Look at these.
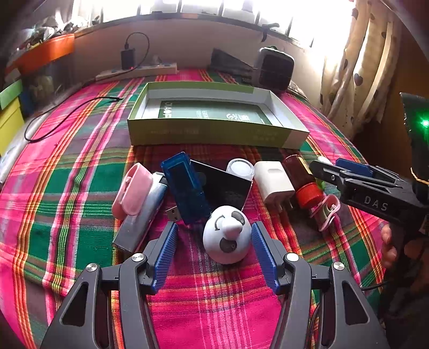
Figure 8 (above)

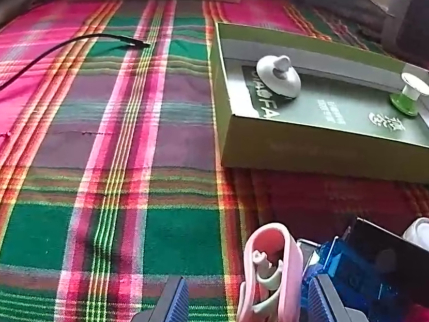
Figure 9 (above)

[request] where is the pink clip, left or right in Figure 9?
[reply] Right.
